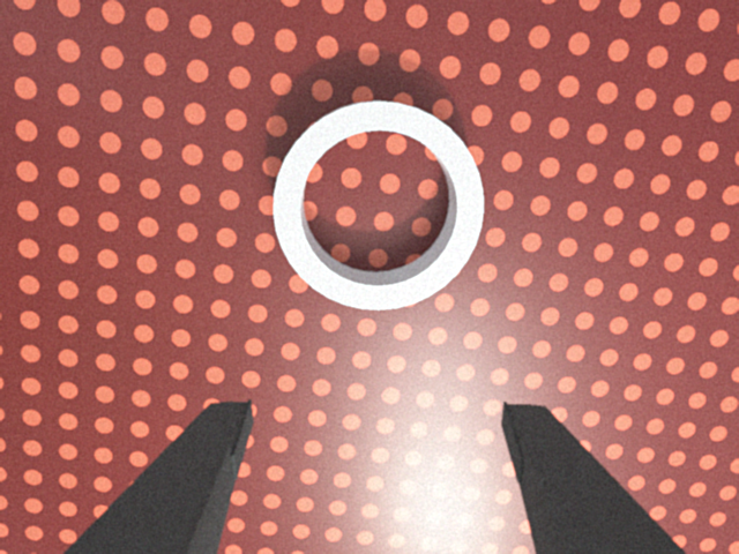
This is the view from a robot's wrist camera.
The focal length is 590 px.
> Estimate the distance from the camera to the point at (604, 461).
approx. 36.1cm
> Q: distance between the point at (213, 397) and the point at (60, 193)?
approx. 13.5cm
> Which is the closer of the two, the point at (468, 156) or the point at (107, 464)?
the point at (468, 156)
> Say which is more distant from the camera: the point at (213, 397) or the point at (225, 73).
the point at (213, 397)
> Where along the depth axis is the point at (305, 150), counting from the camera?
approx. 27.5cm
